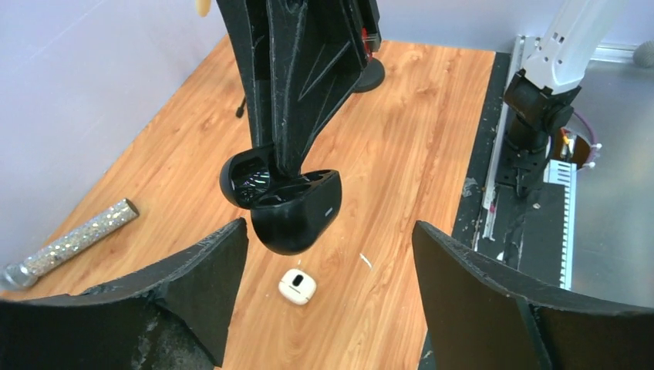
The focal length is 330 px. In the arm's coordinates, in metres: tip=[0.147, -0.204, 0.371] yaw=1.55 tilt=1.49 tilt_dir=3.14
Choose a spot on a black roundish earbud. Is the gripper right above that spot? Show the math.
Black roundish earbud: at (291, 203)
Going straight down, the gripper lands at: (329, 227)
Gap right in the picture ~ -0.010 m
Gap up in the picture ~ -0.003 m
Picture right, in the arm's axes = (cos(yaw), sin(yaw)) = (cos(1.55), sin(1.55)) = (0.021, 1.000)
Picture up, in the arm's axes = (-sin(yaw), cos(yaw)) = (-1.000, 0.021)
Move = gap right * picture right + gap up * picture up = -0.010 * (0.021, 1.000) + (-0.003) * (-1.000, 0.021) = (0.003, -0.010) m
New position = tip + move = (0.147, -0.204) + (0.003, -0.010) = (0.150, -0.214) m
Length of the move = sqrt(0.003**2 + (-0.010)**2) = 0.010 m
Lined up (within 0.02 m)? 0.010 < 0.02, so yes
